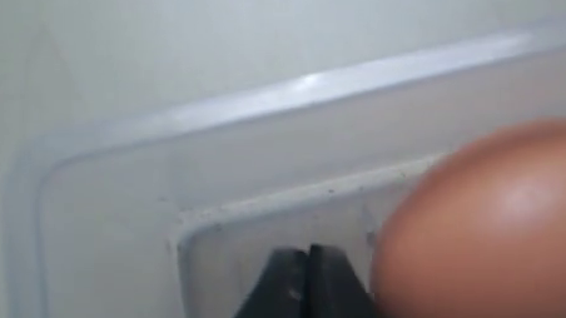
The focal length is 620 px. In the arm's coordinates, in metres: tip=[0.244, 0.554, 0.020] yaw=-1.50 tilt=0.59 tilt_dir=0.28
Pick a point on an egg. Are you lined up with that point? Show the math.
Egg: at (527, 241)
Where the gripper would land: (323, 285)
Gap right in the picture ≈ 0.038 m
Gap up in the picture ≈ 0.009 m
Picture right, in the arm's axes = (cos(yaw), sin(yaw)) = (cos(-1.50), sin(-1.50)) = (0.071, -0.997)
Picture up, in the arm's axes = (-sin(yaw), cos(yaw)) = (0.997, 0.071)
Move = gap right × picture right + gap up × picture up = 0.038 × (0.071, -0.997) + 0.009 × (0.997, 0.071) = (0.012, -0.037) m
Target = tip + move = (0.244, 0.554) + (0.012, -0.037) = (0.256, 0.517) m
Distance to move = √(0.012² + (-0.037)²) = 0.039 m
Lined up (within 0.02 m)? 0.039 ≥ 0.02, so no
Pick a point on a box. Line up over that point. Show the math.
Box: at (289, 90)
Where the gripper would land: (323, 285)
Gap right in the picture ≈ -0.010 m
Gap up in the picture ≈ 0.050 m
Picture right, in the arm's axes = (cos(yaw), sin(yaw)) = (cos(-1.50), sin(-1.50)) = (0.071, -0.997)
Picture up, in the arm's axes = (-sin(yaw), cos(yaw)) = (0.997, 0.071)
Move = gap right × picture right + gap up × picture up = -0.010 × (0.071, -0.997) + 0.050 × (0.997, 0.071) = (0.049, 0.014) m
Target = tip + move = (0.244, 0.554) + (0.049, 0.014) = (0.293, 0.568) m
Distance to move = √(0.049² + 0.014²) = 0.051 m
Already lined up (within 0.02 m)? 0.051 ≥ 0.02, so no
